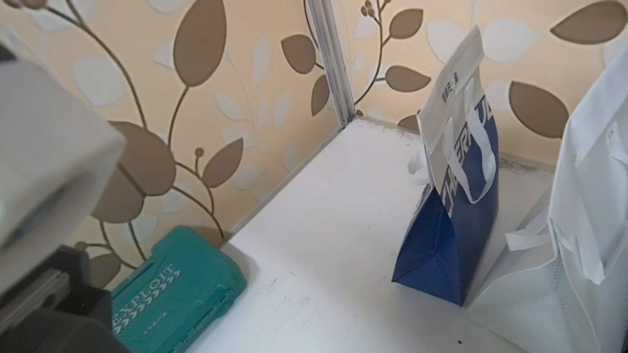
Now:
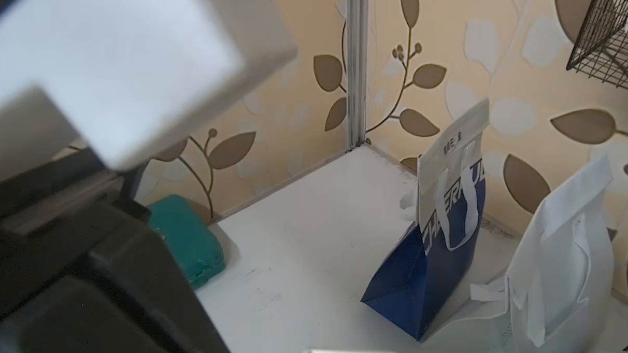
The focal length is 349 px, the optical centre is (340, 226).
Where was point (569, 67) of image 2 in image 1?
out of view
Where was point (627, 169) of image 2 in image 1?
out of view
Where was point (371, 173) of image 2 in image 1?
[370, 145]
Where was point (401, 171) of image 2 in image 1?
[401, 134]
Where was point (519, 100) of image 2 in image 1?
[511, 18]
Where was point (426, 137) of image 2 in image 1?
[418, 90]
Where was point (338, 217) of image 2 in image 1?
[347, 201]
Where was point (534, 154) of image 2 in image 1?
[540, 73]
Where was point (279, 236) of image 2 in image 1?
[292, 237]
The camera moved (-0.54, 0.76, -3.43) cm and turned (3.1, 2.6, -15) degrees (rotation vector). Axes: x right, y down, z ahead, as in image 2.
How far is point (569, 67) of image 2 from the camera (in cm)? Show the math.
In image 1: out of view, so can't triangulate
Depth by eye ≈ 36.1 cm
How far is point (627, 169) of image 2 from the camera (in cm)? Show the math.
In image 1: out of view, so can't triangulate
Depth by eye ≈ 49.7 cm
